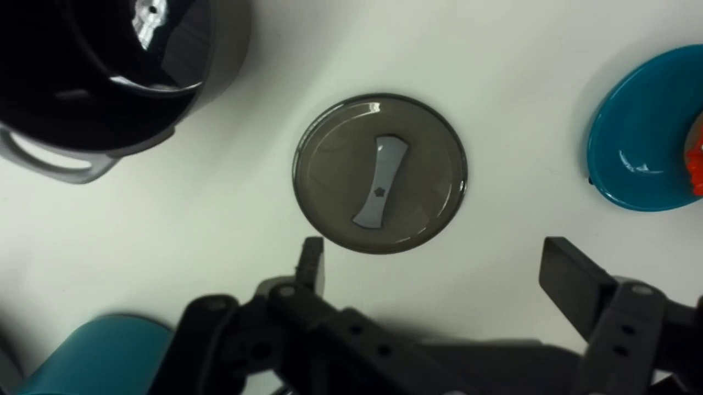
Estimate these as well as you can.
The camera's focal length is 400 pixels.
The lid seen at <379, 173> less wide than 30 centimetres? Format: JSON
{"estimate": true}
